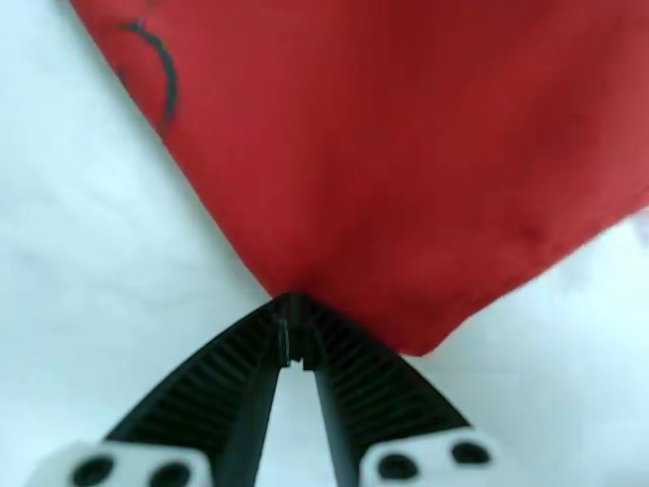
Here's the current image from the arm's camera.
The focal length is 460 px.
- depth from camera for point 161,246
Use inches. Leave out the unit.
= 5.4
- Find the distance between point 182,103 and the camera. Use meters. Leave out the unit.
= 0.126
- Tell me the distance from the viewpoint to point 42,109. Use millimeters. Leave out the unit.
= 129
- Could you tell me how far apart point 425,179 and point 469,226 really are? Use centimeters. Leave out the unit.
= 1.8
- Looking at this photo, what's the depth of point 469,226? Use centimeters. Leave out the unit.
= 12.7
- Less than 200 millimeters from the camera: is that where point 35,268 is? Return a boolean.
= True
